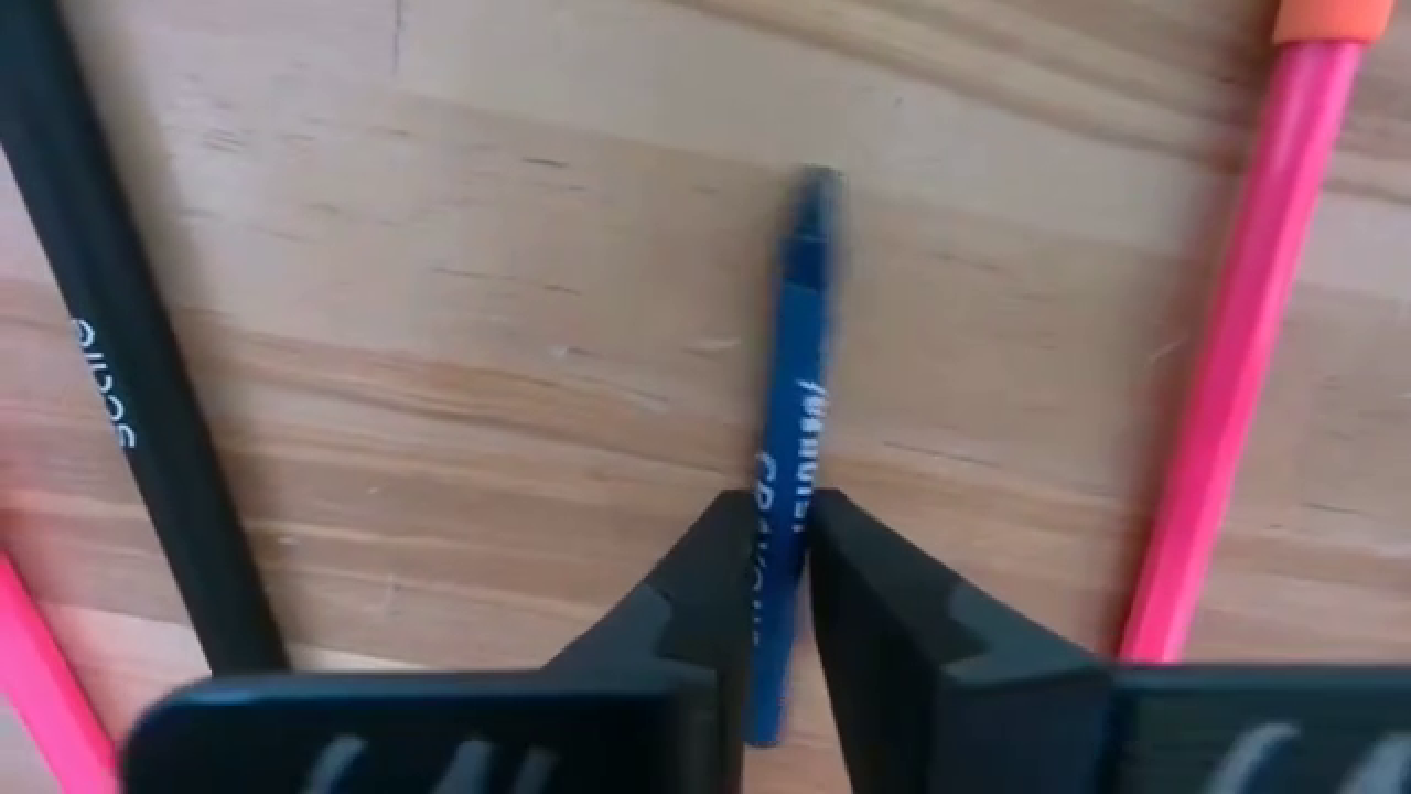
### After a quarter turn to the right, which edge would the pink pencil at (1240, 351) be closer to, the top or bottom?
bottom

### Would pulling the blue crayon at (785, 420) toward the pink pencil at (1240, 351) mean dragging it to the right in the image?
yes

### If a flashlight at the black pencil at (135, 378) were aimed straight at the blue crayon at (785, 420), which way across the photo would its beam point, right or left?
right

